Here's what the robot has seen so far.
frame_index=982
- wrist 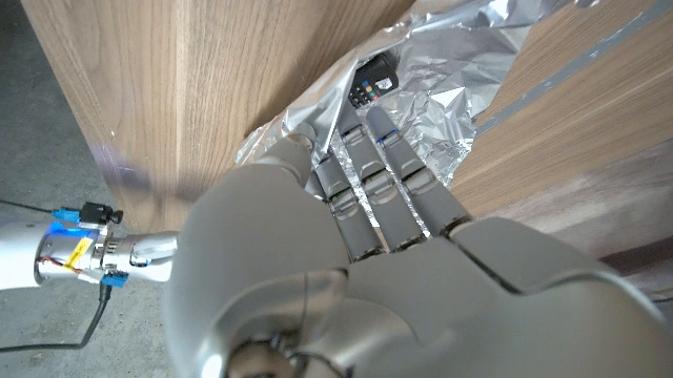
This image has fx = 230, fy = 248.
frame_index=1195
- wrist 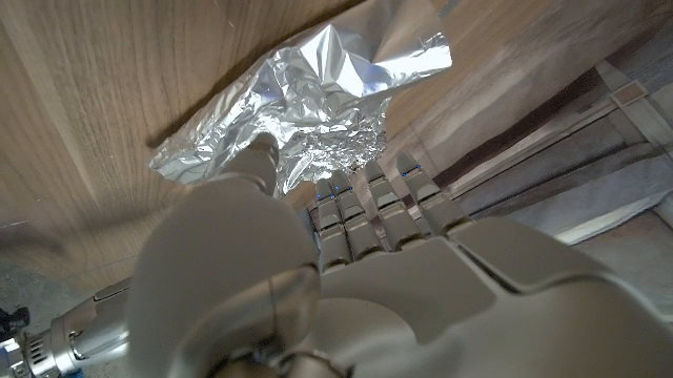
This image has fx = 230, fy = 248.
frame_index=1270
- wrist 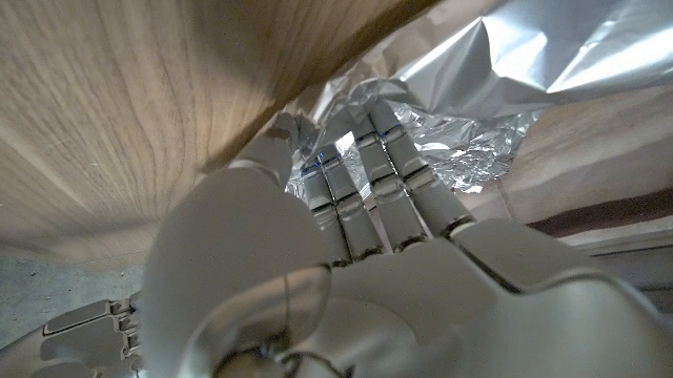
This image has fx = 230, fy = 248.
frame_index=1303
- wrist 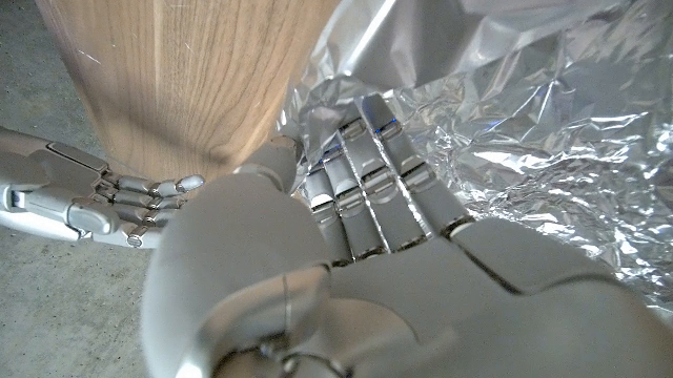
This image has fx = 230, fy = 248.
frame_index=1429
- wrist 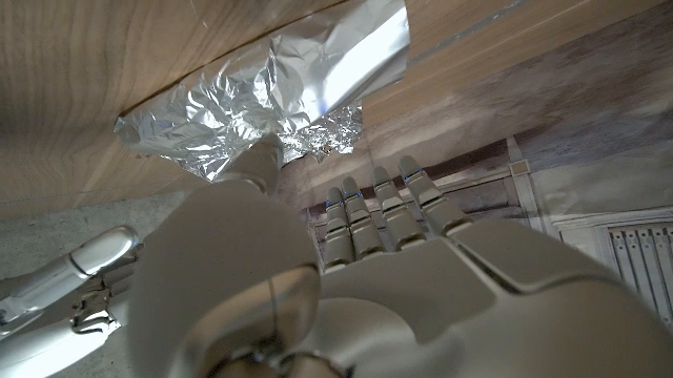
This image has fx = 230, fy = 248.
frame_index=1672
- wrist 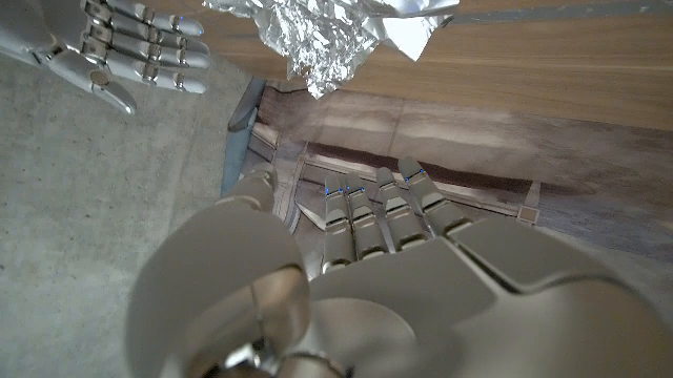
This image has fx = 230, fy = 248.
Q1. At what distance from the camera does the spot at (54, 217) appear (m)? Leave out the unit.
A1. 0.654

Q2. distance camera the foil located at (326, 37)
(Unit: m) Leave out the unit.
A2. 0.361

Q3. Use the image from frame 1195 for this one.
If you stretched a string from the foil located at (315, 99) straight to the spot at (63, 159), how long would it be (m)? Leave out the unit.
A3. 0.243

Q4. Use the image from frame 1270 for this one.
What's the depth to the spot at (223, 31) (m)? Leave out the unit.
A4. 0.095

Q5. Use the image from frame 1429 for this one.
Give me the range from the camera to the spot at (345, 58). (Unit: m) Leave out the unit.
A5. 0.191

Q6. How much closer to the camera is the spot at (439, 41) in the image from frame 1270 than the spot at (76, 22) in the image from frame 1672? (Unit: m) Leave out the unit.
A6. 0.121

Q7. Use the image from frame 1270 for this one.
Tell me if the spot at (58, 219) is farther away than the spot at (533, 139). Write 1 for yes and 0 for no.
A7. 0

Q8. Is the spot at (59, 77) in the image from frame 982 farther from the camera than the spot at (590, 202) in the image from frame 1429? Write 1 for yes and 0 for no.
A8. 0

